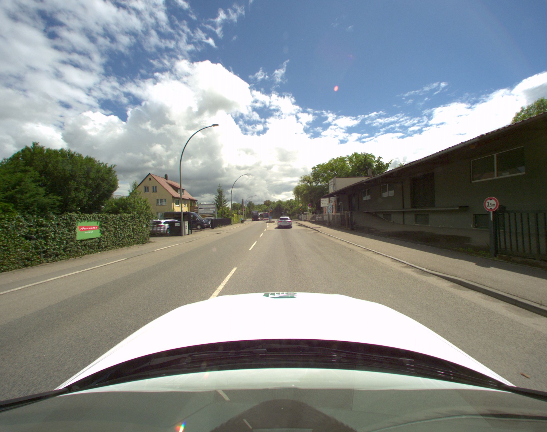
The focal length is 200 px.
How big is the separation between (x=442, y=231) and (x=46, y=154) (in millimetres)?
19200

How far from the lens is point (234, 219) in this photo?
42.1 metres

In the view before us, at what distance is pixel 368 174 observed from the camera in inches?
1545

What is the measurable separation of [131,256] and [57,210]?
3260 mm

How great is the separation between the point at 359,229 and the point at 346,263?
1149 cm

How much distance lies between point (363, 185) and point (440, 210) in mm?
6978

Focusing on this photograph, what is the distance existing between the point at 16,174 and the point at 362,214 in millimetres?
25751

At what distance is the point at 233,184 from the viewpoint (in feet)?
132

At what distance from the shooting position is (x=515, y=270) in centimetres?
479

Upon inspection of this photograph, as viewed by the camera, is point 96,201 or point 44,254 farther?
point 96,201

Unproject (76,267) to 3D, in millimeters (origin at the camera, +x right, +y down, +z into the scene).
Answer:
(-7176, 1876, 7311)

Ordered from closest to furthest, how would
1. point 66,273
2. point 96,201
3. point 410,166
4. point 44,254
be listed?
point 66,273 → point 44,254 → point 96,201 → point 410,166

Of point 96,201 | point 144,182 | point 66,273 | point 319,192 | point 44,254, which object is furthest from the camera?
point 319,192

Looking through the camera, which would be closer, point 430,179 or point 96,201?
point 96,201

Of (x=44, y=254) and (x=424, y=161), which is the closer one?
(x=44, y=254)

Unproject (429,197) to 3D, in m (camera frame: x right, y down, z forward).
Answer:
(11.46, -1.31, 15.46)

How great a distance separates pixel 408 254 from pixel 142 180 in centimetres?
4913

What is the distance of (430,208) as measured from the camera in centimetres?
1430

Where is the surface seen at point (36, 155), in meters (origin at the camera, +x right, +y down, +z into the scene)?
(-9.47, -2.32, 8.06)

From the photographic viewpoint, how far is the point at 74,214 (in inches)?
343

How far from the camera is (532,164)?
8.97m

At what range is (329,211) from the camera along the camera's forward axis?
2807cm

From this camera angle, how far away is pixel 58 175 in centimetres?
816
